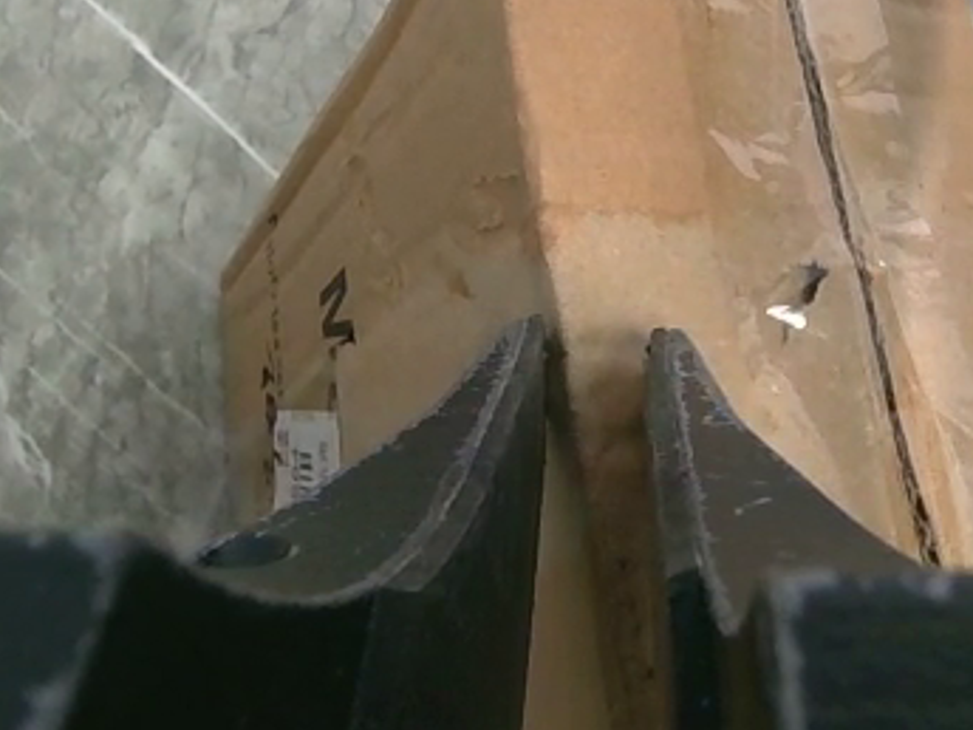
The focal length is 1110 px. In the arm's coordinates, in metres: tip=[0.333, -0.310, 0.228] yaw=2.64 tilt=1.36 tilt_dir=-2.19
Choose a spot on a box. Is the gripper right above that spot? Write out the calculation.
Box: at (651, 94)
Going straight down, the gripper lands at: (600, 353)
Offset right in the image ≈ 0.006 m
Offset up in the image ≈ 0.042 m
Image right, in the arm's axes = (cos(yaw), sin(yaw)) = (cos(2.64), sin(2.64)) = (-0.877, 0.481)
Image up, in the arm's axes = (-sin(yaw), cos(yaw)) = (-0.481, -0.877)
Move = offset right × image right + offset up × image up = 0.006 × (-0.877, 0.481) + 0.042 × (-0.481, -0.877) = (-0.025, -0.034) m
New position = tip + move = (0.333, -0.310) + (-0.025, -0.034) = (0.308, -0.344) m
Length of the move = √((-0.025)² + (-0.034)²) = 0.042 m
Lined up (within 0.02 m)? 0.042 ≥ 0.02, so no
